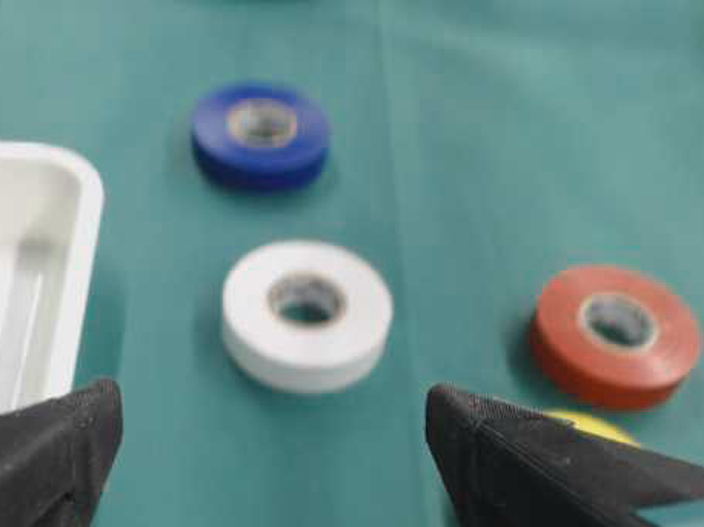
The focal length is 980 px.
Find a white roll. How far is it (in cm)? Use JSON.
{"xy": [308, 306], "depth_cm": 45.6}
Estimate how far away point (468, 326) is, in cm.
45.7
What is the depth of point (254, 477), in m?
0.393
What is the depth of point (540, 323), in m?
0.440
